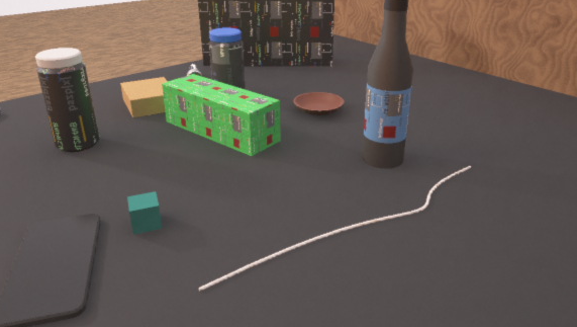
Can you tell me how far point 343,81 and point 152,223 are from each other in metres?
0.570

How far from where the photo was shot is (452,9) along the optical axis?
1.036 m

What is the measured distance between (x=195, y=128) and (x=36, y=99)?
35.6 centimetres

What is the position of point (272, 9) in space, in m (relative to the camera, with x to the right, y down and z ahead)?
(-0.034, -0.336, 1.013)

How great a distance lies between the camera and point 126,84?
87.1cm

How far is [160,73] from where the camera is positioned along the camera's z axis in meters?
1.032

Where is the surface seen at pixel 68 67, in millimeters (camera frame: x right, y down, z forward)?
(-300, -132, 652)

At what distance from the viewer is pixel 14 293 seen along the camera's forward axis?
45.0 cm

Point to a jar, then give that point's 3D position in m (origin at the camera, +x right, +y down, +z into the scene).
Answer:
[68, 98], at (-0.304, -0.091, 0.666)

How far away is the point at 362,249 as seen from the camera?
1.661 feet

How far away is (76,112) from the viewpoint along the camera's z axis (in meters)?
0.680

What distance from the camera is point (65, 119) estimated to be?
678 millimetres

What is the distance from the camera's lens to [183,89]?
0.743 m

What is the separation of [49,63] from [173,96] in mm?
184

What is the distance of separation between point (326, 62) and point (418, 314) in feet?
2.426
